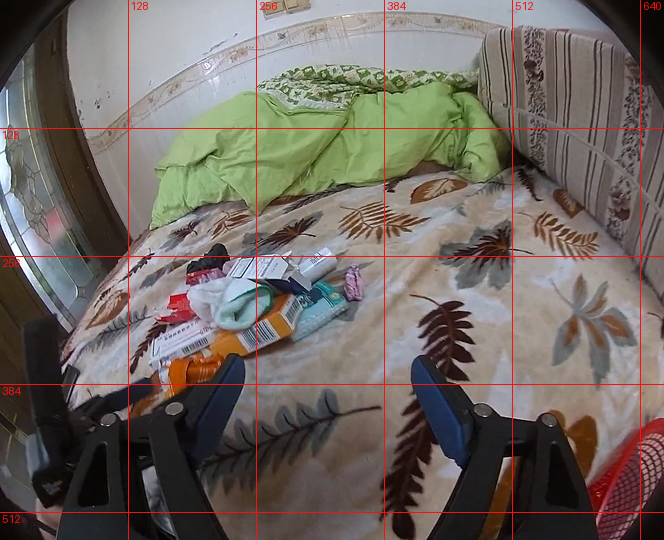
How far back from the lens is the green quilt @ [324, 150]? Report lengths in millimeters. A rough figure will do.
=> 575
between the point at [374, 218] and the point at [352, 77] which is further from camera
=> point at [352, 77]
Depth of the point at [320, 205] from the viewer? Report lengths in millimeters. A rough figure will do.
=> 528
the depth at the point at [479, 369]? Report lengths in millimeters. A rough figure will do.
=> 183
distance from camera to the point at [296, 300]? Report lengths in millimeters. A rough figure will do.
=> 258
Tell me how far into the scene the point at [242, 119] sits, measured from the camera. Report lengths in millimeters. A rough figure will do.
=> 542
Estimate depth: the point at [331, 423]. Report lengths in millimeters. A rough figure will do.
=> 186
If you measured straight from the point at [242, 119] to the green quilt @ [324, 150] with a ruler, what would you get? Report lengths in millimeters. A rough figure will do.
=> 240
